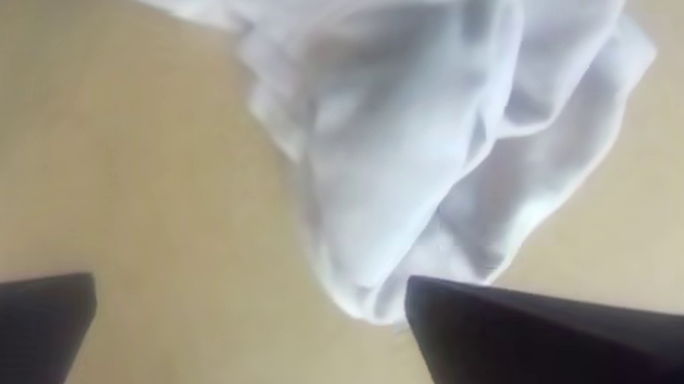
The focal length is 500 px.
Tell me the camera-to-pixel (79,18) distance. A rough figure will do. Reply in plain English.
Close to 0.25 m.

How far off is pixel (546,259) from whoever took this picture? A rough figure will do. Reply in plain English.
About 0.20 m from the camera.

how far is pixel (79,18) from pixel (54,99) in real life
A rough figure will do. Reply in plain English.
It comes to 0.05 m.

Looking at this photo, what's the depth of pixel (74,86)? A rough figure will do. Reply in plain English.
About 0.25 m.

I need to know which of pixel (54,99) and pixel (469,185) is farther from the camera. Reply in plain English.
Looks like pixel (54,99).

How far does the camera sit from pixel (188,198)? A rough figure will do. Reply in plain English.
The camera is 0.23 m from pixel (188,198).

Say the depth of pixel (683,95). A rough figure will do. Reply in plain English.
Looks like 0.20 m.

